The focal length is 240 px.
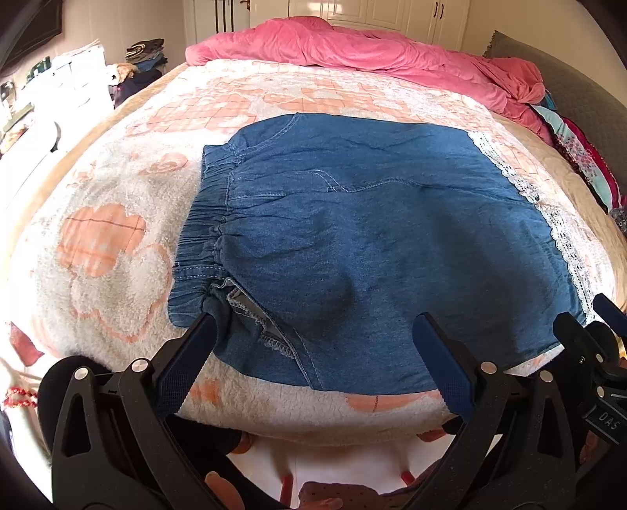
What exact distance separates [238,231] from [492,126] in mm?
732

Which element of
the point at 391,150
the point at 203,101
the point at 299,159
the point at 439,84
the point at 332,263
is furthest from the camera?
the point at 439,84

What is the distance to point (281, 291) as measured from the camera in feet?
0.469

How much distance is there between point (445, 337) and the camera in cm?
8.0

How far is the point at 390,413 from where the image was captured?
0.139 m

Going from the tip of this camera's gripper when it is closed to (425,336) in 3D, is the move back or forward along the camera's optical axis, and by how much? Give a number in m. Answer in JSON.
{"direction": "back", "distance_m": 0.039}

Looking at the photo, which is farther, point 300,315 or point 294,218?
point 294,218

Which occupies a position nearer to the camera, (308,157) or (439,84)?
(308,157)

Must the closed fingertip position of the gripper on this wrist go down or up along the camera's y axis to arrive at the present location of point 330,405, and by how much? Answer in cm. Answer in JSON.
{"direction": "down", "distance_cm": 7.1}

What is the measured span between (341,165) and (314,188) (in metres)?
0.048

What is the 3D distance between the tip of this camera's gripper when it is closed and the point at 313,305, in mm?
15

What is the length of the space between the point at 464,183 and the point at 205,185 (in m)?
0.288

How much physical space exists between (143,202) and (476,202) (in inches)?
14.57

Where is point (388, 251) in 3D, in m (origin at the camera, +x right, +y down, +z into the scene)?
(0.058, 0.001, 0.181)

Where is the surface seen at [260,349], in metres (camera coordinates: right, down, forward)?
(-0.032, 0.059, 0.133)

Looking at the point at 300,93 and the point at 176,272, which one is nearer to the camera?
the point at 176,272

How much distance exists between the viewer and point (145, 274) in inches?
6.45

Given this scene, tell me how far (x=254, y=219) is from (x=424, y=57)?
929 mm

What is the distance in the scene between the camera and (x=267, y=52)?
587 millimetres

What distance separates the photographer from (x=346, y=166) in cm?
23.5

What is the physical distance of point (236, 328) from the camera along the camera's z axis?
0.438 feet

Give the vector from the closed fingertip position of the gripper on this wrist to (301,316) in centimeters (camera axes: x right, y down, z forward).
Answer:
(-0.7, 0.4, 0.9)

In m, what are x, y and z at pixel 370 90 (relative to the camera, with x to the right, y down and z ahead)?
(0.135, -0.383, 0.476)

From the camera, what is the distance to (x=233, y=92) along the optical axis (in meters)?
0.411

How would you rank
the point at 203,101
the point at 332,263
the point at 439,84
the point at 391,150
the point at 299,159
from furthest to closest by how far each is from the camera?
the point at 439,84, the point at 203,101, the point at 391,150, the point at 299,159, the point at 332,263

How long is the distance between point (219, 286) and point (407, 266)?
0.445 feet

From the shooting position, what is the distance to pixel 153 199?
0.207 metres
